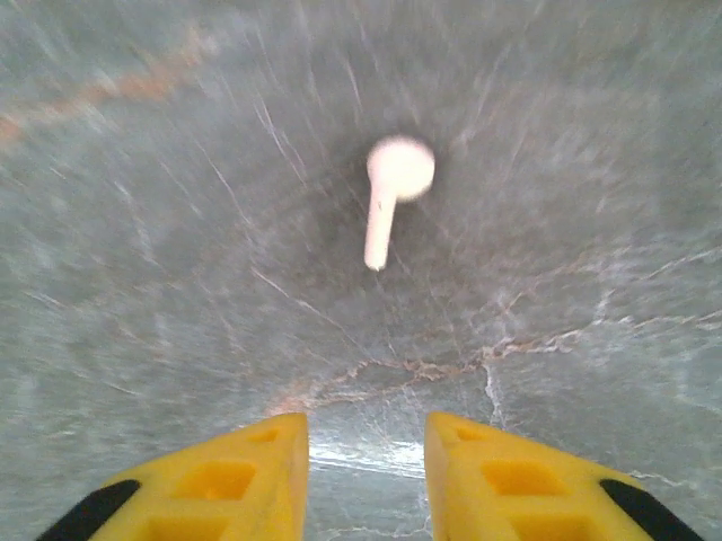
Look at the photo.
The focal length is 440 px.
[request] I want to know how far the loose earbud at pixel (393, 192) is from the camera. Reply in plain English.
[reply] The loose earbud at pixel (393, 192) sits about 0.109 m away.
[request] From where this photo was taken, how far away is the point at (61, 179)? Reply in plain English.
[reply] It's 0.121 m away.
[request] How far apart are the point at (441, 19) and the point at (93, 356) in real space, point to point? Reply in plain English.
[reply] It comes to 0.137 m.
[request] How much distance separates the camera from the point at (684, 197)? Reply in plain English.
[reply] 0.113 m, roughly.
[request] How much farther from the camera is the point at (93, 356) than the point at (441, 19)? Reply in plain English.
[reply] Approximately 0.026 m.
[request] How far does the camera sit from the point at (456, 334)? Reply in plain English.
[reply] 0.125 m or so.
